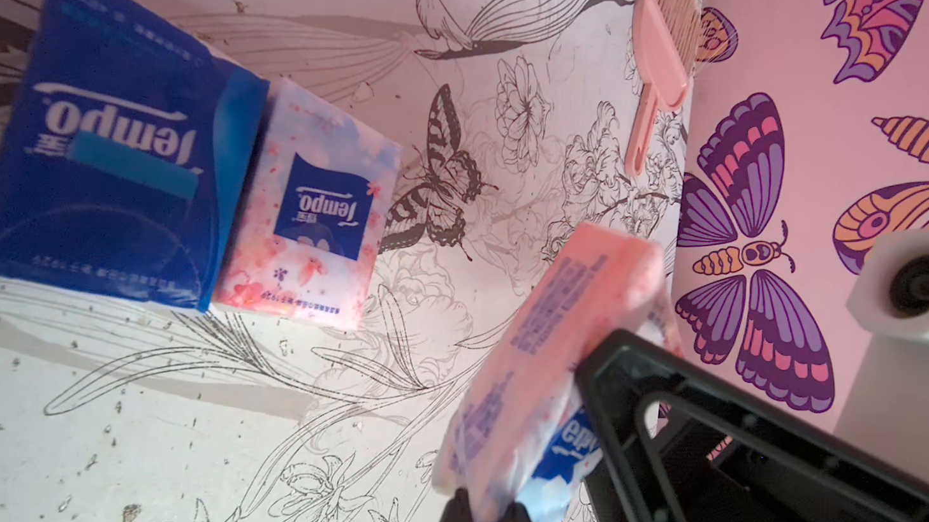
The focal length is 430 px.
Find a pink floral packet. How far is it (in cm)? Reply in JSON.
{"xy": [302, 255], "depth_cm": 14.6}
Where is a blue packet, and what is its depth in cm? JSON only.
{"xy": [107, 210], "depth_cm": 10.9}
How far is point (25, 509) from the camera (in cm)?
12.5
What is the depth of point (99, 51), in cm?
10.4
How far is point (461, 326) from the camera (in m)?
0.244
